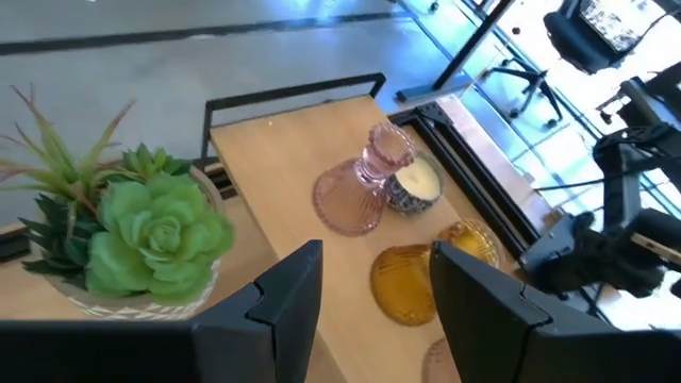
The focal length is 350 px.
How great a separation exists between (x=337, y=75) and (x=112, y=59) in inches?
44.91

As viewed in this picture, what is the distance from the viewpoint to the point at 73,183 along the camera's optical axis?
0.225 meters

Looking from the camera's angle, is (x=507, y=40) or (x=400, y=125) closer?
(x=400, y=125)

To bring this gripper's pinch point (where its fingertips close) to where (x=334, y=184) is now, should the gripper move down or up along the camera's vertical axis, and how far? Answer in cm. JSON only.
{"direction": "up", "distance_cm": 2.8}

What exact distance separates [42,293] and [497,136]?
2.432m

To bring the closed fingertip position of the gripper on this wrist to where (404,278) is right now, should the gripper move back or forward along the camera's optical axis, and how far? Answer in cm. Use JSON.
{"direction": "forward", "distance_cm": 16.5}

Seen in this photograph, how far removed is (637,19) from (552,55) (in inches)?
20.44

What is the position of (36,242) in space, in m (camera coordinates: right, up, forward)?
(-0.193, -0.030, 0.214)

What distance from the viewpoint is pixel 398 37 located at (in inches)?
99.43

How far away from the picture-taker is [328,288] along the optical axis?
0.903 ft

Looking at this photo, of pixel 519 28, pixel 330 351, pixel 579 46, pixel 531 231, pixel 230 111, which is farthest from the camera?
pixel 519 28

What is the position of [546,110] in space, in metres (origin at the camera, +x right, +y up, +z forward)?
(1.652, 0.691, 2.783)

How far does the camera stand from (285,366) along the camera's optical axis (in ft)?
0.216

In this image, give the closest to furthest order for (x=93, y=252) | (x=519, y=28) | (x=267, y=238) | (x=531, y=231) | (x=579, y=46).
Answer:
1. (x=93, y=252)
2. (x=267, y=238)
3. (x=531, y=231)
4. (x=579, y=46)
5. (x=519, y=28)

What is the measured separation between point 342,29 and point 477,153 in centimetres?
195.2

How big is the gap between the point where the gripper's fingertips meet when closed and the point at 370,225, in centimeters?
20.4

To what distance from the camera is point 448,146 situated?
0.651 metres

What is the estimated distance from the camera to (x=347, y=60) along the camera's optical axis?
2169mm

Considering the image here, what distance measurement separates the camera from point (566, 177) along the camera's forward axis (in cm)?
238.1

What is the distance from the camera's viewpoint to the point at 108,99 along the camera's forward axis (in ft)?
4.666

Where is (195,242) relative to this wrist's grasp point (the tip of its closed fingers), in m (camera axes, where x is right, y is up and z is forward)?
(-0.118, -0.015, 0.141)

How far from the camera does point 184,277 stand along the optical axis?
0.235 meters

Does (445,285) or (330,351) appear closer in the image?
(445,285)

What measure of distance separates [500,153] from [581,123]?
98.70 inches

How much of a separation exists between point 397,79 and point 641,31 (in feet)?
5.703

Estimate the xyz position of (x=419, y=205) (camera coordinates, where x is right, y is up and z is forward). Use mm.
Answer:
(71, -10, 322)

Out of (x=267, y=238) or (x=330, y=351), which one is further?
(x=267, y=238)
